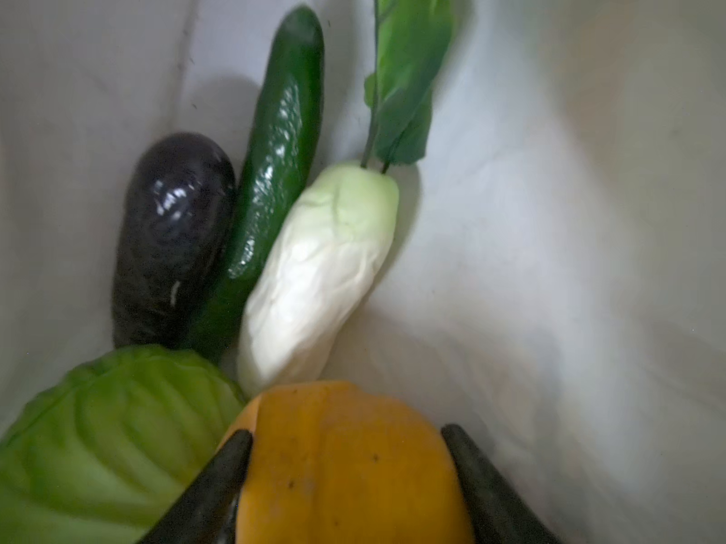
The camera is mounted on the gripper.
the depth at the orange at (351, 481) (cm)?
Looks like 6.9 cm.
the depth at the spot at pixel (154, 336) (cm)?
Looks like 12.5 cm.
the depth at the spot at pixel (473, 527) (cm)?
Looks like 7.1 cm.
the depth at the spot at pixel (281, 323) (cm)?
Looks like 10.5 cm.
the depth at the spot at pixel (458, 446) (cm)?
Looks like 8.3 cm.
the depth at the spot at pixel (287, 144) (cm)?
Looks like 10.6 cm.
